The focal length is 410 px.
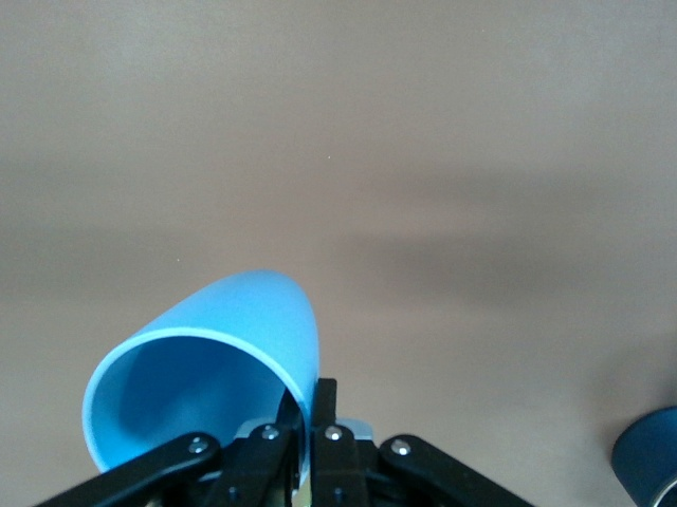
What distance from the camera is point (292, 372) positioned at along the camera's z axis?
13.4 centimetres

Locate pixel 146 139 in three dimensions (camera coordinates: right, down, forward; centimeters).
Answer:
(-19.3, -11.4, 40.3)

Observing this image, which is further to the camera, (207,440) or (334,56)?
(334,56)

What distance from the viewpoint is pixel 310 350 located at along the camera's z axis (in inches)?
6.62

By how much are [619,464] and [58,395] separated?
747 mm

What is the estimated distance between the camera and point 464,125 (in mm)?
399

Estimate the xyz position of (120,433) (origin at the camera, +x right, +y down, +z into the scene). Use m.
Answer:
(-0.082, 0.066, 0.150)

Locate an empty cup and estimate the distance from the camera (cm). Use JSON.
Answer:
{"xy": [212, 369], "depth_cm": 21.0}

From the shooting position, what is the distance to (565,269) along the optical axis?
1.504ft

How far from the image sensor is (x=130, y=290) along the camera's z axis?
1.529 ft

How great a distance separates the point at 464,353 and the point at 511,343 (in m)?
0.06

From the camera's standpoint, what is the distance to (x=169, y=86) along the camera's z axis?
0.39m

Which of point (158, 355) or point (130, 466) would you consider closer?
point (130, 466)

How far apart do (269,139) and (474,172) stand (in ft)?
0.69

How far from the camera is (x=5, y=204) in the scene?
1.401 feet

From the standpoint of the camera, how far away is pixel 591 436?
1.813 feet

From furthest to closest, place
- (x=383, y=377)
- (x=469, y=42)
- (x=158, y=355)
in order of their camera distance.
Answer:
(x=383, y=377)
(x=469, y=42)
(x=158, y=355)

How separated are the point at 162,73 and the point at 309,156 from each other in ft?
0.51
